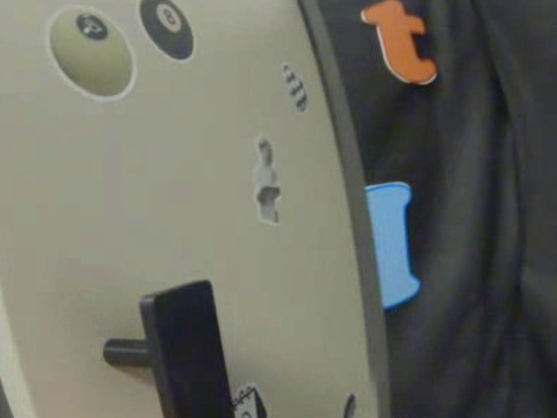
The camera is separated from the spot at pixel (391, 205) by 99.1 centimetres.
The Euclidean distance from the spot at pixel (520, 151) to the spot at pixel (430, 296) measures 49.6 centimetres.
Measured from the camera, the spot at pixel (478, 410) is 103.3 centimetres away.
